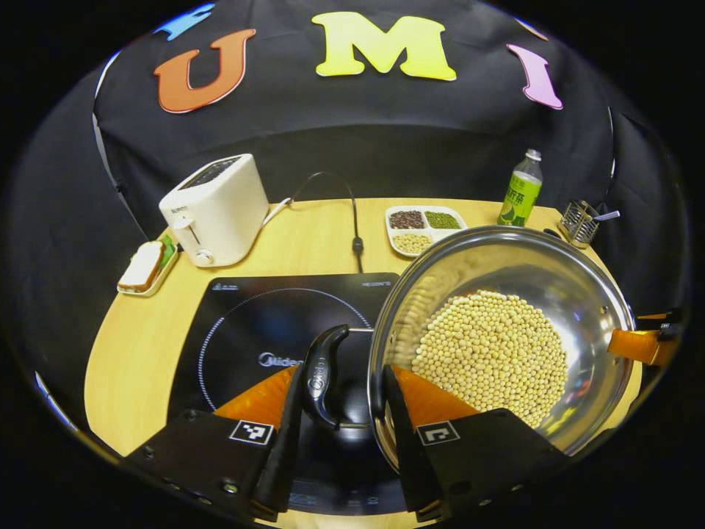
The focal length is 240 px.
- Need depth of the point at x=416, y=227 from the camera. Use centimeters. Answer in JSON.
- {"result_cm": 40.3}
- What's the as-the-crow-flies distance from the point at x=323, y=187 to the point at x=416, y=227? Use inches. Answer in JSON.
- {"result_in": 11.3}
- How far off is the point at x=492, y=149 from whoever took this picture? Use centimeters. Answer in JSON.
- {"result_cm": 49.1}
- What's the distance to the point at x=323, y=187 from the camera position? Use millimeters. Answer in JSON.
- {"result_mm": 564}
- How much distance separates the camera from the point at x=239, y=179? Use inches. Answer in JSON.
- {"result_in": 13.7}
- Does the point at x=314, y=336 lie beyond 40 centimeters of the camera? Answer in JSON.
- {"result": false}
